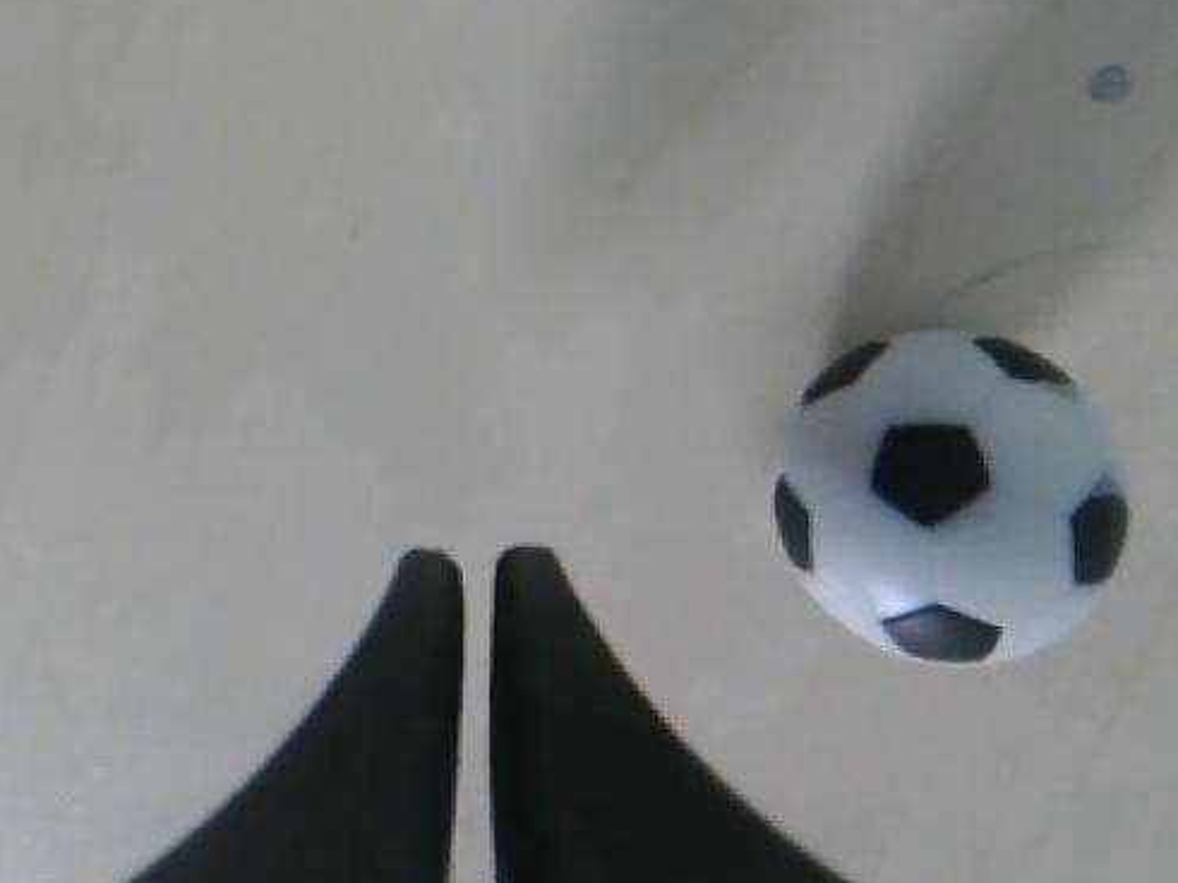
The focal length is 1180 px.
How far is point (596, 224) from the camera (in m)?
0.130
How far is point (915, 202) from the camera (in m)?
0.135
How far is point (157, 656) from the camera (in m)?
0.144
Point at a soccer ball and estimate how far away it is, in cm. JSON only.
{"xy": [953, 514], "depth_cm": 11.1}
